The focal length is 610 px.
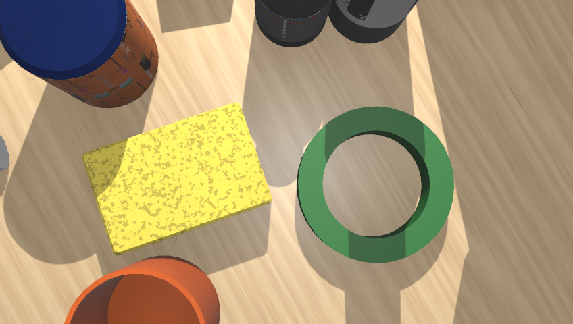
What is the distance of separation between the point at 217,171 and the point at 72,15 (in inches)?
5.31

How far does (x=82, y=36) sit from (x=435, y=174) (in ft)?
0.820

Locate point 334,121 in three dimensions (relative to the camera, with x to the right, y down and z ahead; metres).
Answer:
(0.034, -0.028, 0.430)

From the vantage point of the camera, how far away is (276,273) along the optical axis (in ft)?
1.461

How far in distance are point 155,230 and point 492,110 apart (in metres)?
0.263

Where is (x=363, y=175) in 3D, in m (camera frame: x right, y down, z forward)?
(0.058, 0.010, 0.452)

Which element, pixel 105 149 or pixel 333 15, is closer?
pixel 105 149

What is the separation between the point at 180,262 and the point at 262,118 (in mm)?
121

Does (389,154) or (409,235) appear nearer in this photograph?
(409,235)

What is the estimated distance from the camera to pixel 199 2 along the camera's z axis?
45.8cm

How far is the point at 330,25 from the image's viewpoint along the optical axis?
460 millimetres

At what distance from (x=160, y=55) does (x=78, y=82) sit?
0.107 m

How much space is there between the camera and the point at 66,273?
441 mm

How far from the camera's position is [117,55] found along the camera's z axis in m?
0.355

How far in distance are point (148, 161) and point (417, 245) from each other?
0.639ft

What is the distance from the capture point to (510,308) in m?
0.448

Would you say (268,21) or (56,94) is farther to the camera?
(56,94)

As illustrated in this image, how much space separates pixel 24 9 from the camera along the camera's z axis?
343mm

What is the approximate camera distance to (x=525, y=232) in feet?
1.485

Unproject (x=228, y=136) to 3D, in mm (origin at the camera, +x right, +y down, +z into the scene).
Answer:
(-39, -18, 414)

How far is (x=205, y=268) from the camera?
0.444 meters
